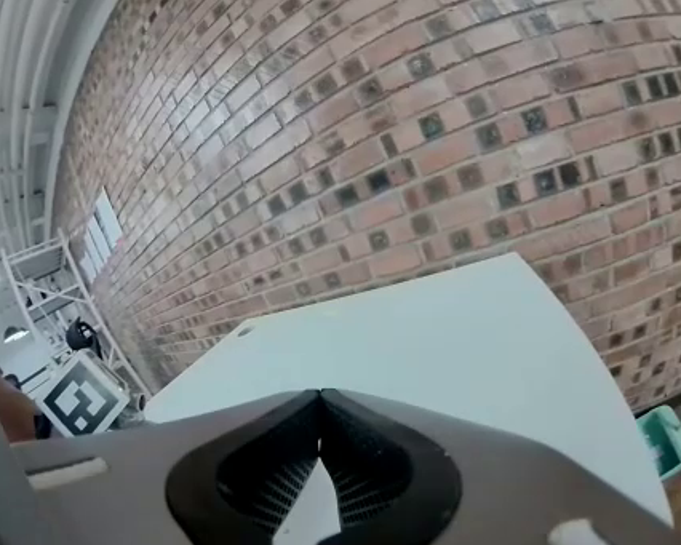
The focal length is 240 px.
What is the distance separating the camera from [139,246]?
0.92 m

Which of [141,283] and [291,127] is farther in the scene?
[141,283]

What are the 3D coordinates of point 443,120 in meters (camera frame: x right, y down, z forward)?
(0.204, -0.293, 0.409)

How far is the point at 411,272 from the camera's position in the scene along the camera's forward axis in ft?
1.80

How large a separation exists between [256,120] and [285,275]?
425mm

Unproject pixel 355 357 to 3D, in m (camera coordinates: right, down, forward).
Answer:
(0.024, 0.130, 0.360)

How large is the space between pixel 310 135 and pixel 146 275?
3.534ft

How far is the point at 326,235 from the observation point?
585mm

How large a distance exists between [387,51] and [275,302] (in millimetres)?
708

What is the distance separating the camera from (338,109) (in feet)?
1.52

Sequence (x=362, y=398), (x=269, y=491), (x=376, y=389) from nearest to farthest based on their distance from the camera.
(x=269, y=491) < (x=362, y=398) < (x=376, y=389)

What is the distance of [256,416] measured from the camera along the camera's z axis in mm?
75

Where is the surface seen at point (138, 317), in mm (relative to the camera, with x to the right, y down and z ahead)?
(-1276, 288, 1220)

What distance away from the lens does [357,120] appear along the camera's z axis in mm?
461

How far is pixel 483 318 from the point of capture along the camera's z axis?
12.13 inches

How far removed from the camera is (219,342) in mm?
666

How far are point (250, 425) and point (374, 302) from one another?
17.94 inches

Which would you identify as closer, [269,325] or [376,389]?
[376,389]

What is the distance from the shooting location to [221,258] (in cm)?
74.3

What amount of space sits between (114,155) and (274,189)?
0.95 metres

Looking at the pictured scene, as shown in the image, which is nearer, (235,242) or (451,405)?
(451,405)

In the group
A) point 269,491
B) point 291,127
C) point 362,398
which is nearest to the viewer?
point 269,491

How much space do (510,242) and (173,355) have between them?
163.0cm
